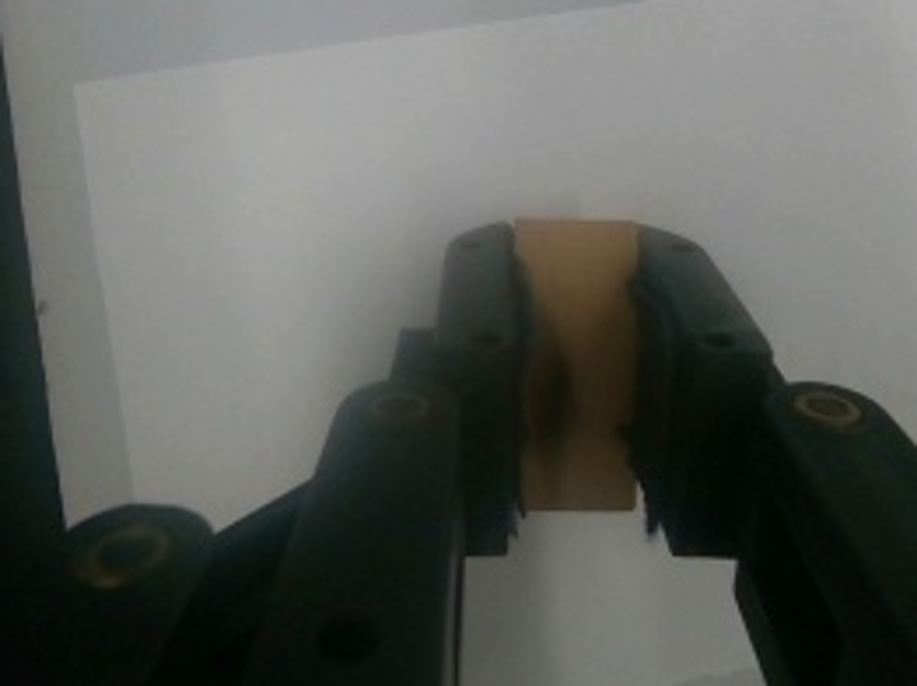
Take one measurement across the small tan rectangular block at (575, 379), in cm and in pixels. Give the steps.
Physical size ~ 3.6 cm
Edges: (575, 222), (575, 509)
Size in pixels = 509 - 222 = 287 px
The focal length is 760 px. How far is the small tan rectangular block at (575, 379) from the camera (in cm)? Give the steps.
Distance = focal length * physical size / size in pixels = 760 * 3.6 / 287 = 9.5 cm
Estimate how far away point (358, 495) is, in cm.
6.1
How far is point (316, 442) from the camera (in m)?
0.11
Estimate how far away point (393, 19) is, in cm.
11.6
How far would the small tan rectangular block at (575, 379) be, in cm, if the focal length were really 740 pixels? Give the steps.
Distance = focal length * physical size / size in pixels = 740 * 3.6 / 287 = 9.3 cm
